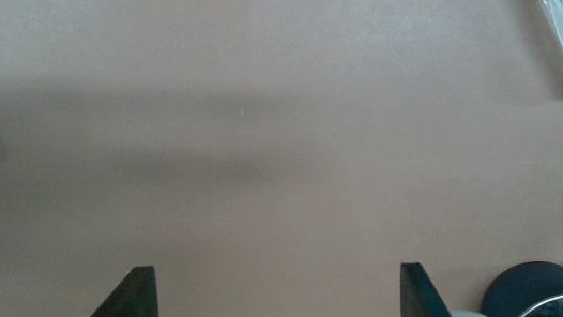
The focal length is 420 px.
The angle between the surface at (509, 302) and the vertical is 5 degrees.
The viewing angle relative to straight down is 16 degrees.
